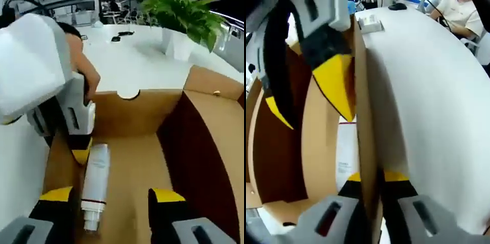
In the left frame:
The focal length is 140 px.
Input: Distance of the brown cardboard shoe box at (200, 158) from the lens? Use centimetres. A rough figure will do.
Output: 14
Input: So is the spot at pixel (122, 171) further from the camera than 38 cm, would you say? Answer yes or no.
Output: No
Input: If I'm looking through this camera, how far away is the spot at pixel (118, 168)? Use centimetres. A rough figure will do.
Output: 19
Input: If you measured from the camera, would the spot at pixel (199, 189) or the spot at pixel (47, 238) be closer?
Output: spot at pixel (47, 238)
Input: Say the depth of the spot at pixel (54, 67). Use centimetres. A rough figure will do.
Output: 7
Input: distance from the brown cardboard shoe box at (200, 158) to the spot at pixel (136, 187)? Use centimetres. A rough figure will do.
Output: 9
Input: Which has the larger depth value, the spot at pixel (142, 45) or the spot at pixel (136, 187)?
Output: spot at pixel (142, 45)
